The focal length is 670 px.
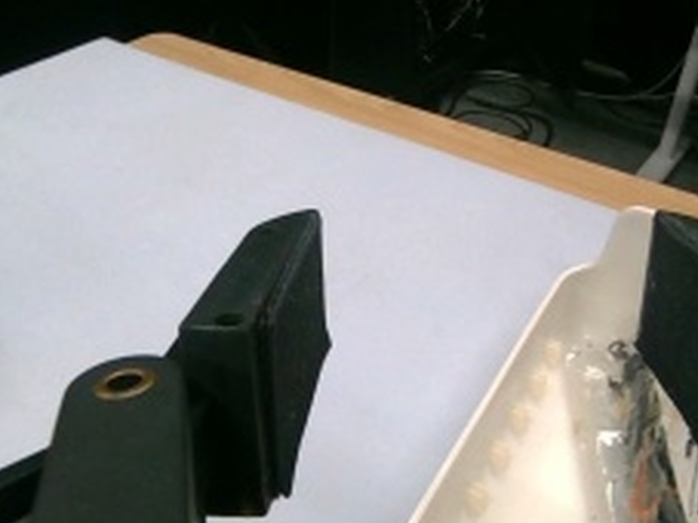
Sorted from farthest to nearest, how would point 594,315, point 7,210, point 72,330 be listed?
point 7,210, point 72,330, point 594,315

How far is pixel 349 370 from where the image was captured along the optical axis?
375 mm

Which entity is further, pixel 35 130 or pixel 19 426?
pixel 35 130

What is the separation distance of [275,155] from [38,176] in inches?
6.90

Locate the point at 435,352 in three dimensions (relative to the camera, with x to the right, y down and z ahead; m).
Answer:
(0.050, 0.052, 0.383)

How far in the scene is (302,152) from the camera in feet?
1.786

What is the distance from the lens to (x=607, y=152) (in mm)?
1716

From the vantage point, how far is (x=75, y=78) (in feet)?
2.124

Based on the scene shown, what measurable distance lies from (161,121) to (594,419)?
43.4cm

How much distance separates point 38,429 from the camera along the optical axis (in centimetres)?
35.8

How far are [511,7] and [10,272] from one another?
6.061ft

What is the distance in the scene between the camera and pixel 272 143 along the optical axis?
0.556 metres

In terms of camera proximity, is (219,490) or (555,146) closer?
(219,490)

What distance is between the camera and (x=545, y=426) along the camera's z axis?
1.091 ft

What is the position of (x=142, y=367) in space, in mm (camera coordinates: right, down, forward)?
(-22, 11, 74)

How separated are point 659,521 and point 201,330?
246 millimetres

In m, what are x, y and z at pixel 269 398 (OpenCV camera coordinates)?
(-0.009, 0.015, 0.077)

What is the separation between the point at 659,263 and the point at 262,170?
44.9 centimetres

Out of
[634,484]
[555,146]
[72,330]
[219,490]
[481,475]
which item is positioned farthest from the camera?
[555,146]

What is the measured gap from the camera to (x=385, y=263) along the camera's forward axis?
1.448 ft

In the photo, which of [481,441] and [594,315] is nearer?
[481,441]

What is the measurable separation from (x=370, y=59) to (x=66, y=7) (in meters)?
0.755

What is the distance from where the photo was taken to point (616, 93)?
75.94 inches
